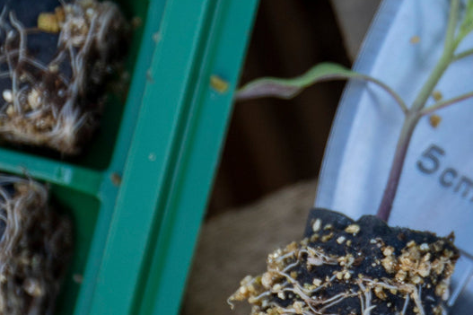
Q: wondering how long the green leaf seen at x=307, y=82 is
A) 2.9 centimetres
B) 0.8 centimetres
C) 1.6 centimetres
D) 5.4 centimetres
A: A)
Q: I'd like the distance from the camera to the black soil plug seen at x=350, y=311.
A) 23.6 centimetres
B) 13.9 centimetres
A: A)
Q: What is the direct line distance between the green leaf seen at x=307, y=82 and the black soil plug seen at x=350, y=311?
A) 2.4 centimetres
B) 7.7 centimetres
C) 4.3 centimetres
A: C)
